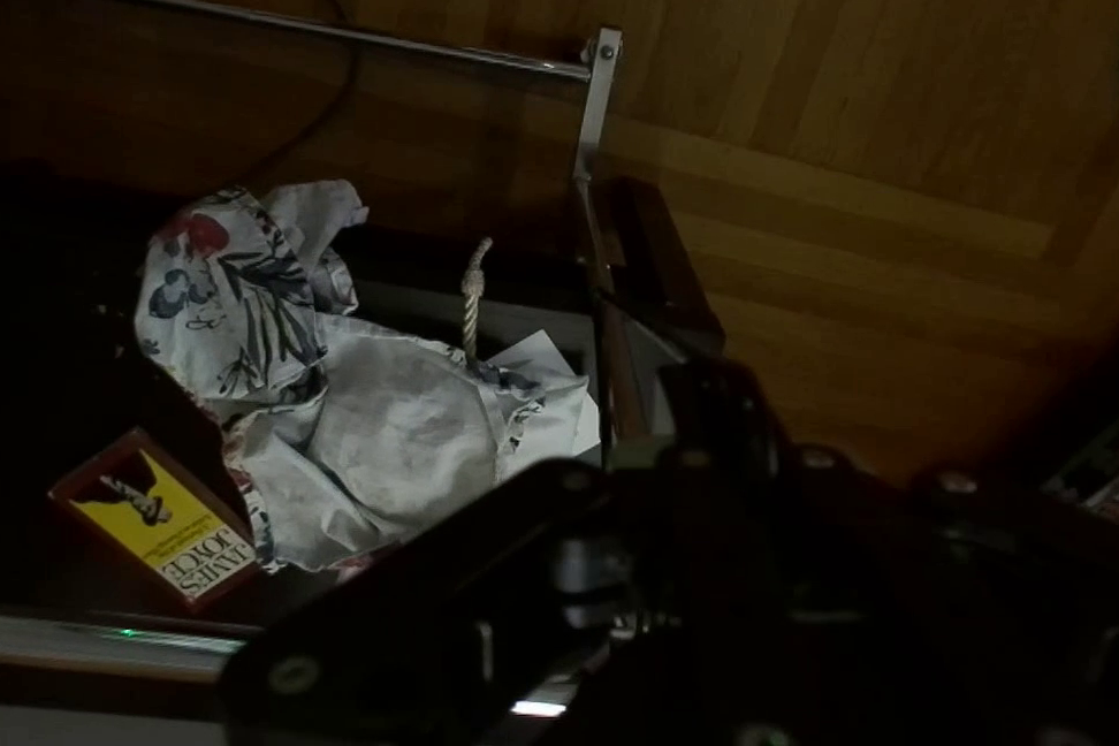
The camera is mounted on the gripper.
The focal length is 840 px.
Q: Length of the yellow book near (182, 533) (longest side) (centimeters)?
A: 18.7
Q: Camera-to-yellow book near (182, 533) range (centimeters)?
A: 80.4
